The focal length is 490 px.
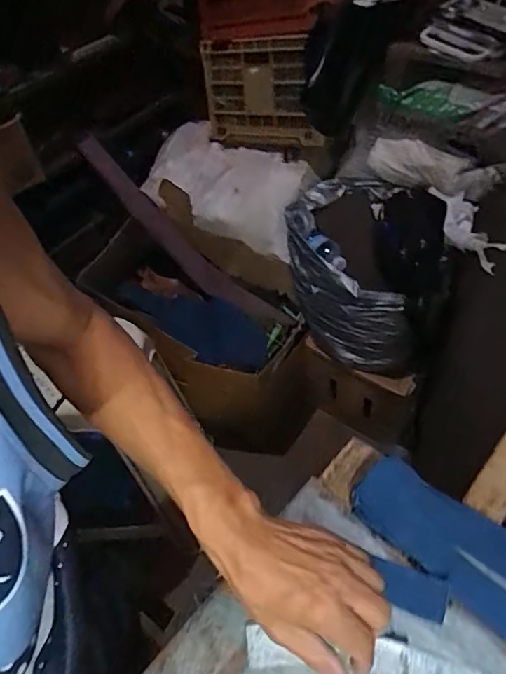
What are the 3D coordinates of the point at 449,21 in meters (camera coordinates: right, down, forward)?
(0.464, -0.745, 1.164)

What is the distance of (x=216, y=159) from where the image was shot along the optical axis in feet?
5.631

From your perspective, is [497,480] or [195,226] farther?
[195,226]

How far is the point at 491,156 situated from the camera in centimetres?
122.6

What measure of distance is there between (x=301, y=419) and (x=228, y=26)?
1207 mm

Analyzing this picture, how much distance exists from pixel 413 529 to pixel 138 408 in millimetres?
284

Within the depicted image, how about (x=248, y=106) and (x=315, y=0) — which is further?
(x=248, y=106)

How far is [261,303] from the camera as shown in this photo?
1.638m

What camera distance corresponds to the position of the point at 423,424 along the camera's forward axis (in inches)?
54.32

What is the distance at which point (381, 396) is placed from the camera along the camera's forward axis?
142.0 cm

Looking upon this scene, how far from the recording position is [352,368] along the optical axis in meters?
1.390

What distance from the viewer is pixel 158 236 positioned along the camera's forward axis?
5.325ft

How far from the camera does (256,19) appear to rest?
1417 millimetres

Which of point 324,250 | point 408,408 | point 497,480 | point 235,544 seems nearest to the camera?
point 235,544

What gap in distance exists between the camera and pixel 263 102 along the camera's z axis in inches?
62.08

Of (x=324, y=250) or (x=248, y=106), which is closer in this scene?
(x=324, y=250)

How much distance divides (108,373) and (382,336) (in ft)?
3.330

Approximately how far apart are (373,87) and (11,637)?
139.2cm

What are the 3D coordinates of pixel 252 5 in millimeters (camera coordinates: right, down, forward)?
(-1, -941, 1400)

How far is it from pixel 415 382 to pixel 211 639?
104.8 cm

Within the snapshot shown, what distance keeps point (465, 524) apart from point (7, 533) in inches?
15.68

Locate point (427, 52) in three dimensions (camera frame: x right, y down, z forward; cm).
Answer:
(42.2, -69.0, 119.6)

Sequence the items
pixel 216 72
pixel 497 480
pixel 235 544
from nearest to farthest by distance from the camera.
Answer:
1. pixel 235 544
2. pixel 497 480
3. pixel 216 72
